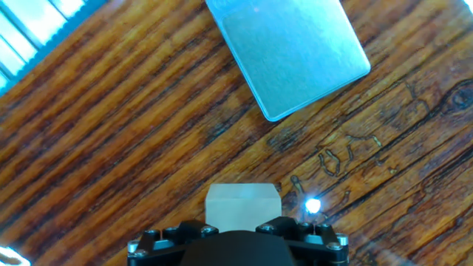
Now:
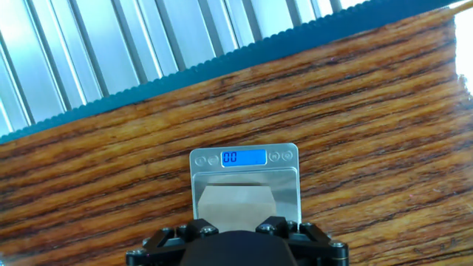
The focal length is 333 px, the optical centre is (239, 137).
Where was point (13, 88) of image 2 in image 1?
[9, 20]
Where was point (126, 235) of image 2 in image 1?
[181, 119]
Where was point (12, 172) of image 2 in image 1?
[42, 104]
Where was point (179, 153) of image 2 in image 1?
[197, 11]
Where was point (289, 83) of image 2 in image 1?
out of view
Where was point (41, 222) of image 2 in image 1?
[90, 143]
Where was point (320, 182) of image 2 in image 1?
out of view
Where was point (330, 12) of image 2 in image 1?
out of view
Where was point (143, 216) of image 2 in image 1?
[189, 92]
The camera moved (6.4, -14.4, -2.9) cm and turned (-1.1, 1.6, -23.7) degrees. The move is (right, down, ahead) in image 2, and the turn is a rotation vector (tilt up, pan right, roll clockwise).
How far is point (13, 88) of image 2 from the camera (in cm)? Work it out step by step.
Same point in image 1: (9, 20)
Lens distortion: small
Without the rotation = (9, 20) rotated by (1.1, -1.6, 23.7) degrees = (63, -76)
Disparity in y = -76 - 88 = -164 px
Pixels from centre = -76 - 137 = -213 px
Depth = (focal length * move down - pixels from centre * move ahead) / disparity = (333 * (-14.4) - (-213) * (-2.9)) / (-164) = (-4795.2 - 617.7) / (-164) = -5412.9 / (-164) = 33.0 cm
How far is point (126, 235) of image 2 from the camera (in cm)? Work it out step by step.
Same point in image 1: (181, 119)
Lens distortion: small
Without the rotation = (181, 119) rotated by (1.1, -1.6, 23.7) degrees = (185, 89)
Disparity in y = 89 - 235 = -146 px
Pixels from centre = 89 - 137 = -48 px
Depth = (focal length * move down - pixels from centre * move ahead) / disparity = (333 * (-14.4) - (-48) * (-2.9)) / (-146) = (-4795.2 - 139.2) / (-146) = -4934.4 / (-146) = 33.8 cm
